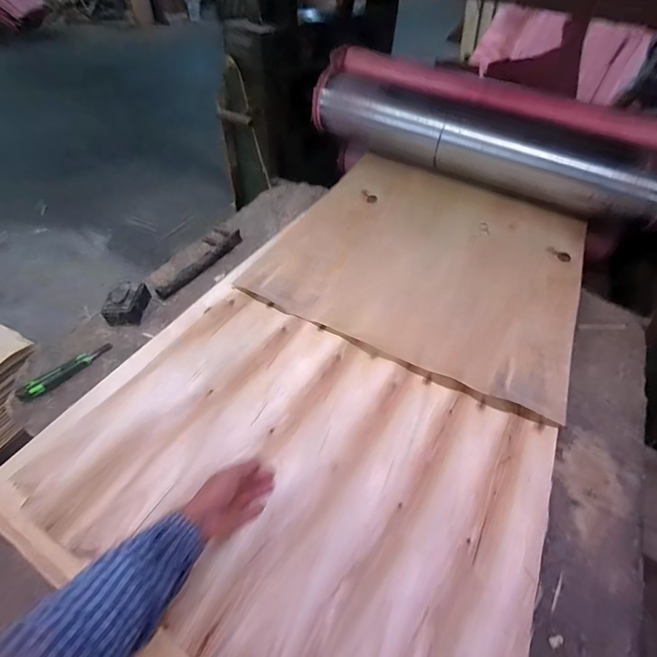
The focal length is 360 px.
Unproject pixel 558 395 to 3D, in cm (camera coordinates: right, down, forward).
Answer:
(47.1, 13.5, 73.1)

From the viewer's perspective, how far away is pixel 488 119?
3.485 feet

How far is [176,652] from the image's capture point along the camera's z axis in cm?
49.9

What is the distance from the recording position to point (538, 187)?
1.08m

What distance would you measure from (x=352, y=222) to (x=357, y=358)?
1.656ft

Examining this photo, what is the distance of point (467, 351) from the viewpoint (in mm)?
822

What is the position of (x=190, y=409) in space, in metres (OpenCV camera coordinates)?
(-0.266, 0.155, 0.713)

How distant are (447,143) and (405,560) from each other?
1.12 metres

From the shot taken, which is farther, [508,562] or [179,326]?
[179,326]

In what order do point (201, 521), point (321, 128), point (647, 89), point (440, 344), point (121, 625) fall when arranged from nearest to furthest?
point (121, 625) → point (201, 521) → point (440, 344) → point (321, 128) → point (647, 89)

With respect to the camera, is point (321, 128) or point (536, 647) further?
point (321, 128)

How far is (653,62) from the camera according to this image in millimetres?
1574

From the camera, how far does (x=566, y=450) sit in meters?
0.74

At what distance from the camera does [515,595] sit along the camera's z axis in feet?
1.69

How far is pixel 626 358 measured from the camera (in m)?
0.88

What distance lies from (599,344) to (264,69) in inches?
50.73

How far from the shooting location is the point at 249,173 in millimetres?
1413

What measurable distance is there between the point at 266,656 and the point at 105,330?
0.74 metres

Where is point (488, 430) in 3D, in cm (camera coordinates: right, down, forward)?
(31.8, 20.2, 71.6)

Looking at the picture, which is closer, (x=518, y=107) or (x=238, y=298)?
(x=238, y=298)

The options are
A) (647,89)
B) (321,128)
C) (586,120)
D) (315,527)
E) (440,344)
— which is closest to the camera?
(315,527)

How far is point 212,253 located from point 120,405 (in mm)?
514

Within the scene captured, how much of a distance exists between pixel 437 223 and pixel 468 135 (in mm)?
280
